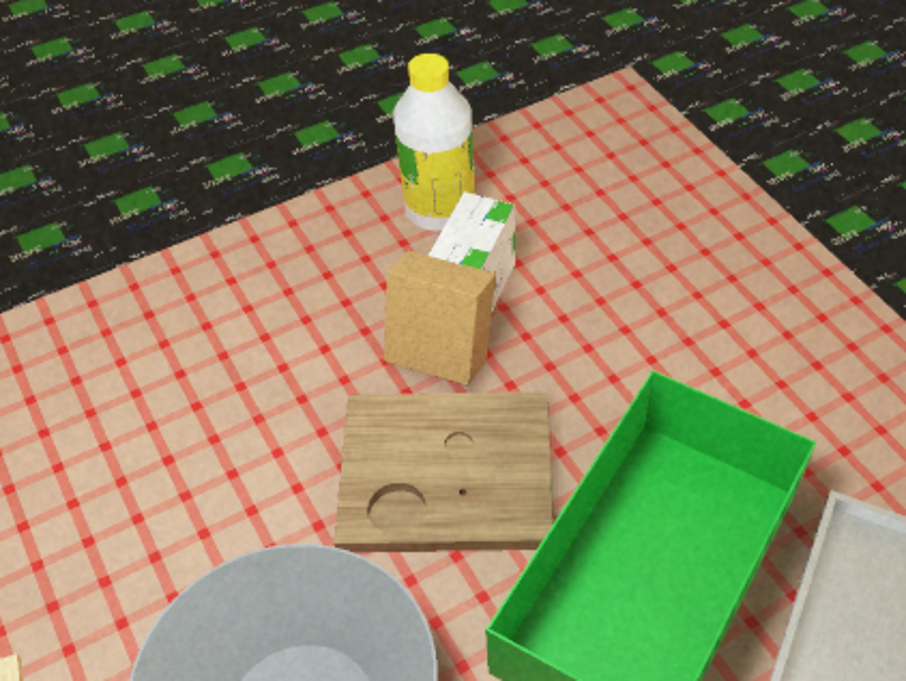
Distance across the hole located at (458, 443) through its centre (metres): 0.02
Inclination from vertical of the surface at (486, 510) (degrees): 90
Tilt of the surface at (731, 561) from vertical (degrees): 90
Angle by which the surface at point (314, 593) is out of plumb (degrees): 34
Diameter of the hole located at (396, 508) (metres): 0.04
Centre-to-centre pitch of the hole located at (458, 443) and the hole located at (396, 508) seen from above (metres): 0.07
